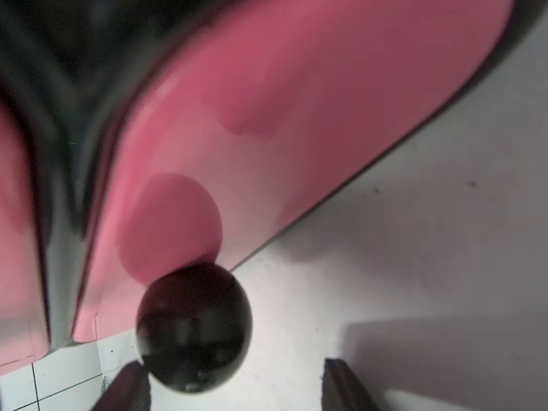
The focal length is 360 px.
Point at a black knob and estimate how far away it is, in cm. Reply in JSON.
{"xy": [193, 326], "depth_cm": 8.5}
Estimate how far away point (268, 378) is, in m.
0.128
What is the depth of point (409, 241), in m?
0.074
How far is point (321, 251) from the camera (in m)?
0.097
